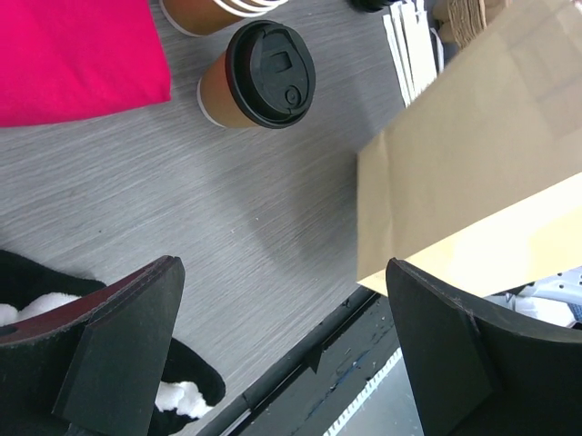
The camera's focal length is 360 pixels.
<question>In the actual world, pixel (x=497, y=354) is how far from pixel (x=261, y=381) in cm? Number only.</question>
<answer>41.5</answer>
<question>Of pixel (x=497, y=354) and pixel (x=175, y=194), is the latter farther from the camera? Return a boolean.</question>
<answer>True</answer>
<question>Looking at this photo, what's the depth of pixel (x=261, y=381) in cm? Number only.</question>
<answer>44.0</answer>
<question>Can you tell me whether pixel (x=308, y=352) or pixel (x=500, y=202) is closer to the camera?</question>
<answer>pixel (x=500, y=202)</answer>
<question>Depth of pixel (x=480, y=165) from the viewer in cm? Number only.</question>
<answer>28.4</answer>
